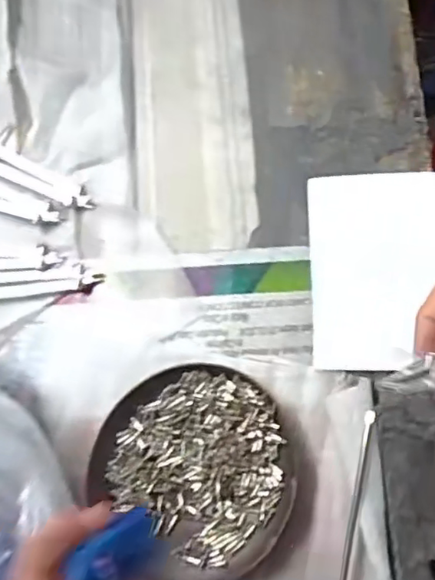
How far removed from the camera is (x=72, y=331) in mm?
394

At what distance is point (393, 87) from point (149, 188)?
0.19 metres

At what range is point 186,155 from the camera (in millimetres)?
402

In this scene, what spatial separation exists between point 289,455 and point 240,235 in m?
0.14

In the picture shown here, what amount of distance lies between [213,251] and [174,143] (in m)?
0.09

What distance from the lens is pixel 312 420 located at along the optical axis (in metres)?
0.34

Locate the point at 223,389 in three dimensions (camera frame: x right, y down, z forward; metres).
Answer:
(0.007, 0.057, 0.346)

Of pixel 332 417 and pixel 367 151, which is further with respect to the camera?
pixel 367 151

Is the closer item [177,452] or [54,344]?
[177,452]

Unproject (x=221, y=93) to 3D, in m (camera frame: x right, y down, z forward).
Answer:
(0.004, -0.150, 0.407)

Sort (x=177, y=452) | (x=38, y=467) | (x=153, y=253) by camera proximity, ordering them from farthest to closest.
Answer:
(x=153, y=253) > (x=177, y=452) > (x=38, y=467)

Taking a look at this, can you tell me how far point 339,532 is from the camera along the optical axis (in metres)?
0.33

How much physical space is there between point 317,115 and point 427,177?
0.09m

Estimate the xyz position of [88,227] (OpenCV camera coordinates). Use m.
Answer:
(-0.085, -0.046, 0.401)

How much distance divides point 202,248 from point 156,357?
0.08m

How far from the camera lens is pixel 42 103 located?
421 millimetres

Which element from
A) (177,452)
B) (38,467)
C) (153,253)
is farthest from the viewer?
(153,253)

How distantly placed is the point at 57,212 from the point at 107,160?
50mm

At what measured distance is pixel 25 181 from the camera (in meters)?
0.41

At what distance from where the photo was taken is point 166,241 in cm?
38.7

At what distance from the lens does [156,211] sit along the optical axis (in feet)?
1.30

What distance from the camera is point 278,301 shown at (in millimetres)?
368
